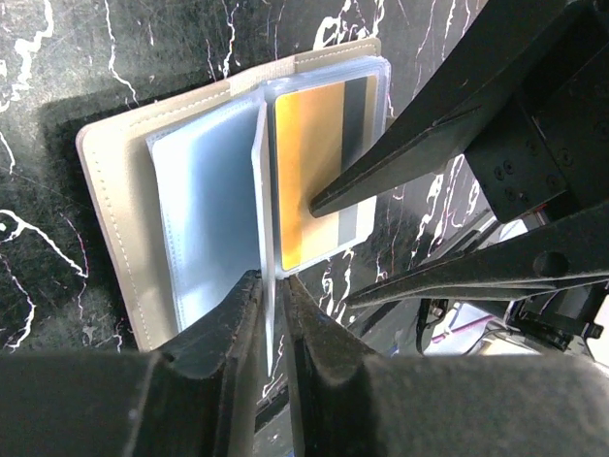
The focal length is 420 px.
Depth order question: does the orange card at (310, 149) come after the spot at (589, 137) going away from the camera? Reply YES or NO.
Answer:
YES
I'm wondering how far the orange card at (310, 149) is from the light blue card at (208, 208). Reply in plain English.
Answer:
Straight-line distance, the light blue card at (208, 208) to the orange card at (310, 149): 5.4 centimeters.
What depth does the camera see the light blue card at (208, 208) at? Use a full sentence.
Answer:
Seen from the camera, the light blue card at (208, 208) lies at a depth of 15.0 centimeters.
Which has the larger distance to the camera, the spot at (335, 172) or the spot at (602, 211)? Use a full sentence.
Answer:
Checking the spot at (335, 172) against the spot at (602, 211), the farther from the camera turns out to be the spot at (335, 172).
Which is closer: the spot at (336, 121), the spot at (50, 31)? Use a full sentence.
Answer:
Comparing the spot at (336, 121) and the spot at (50, 31), the smaller distance from the camera belongs to the spot at (50, 31).
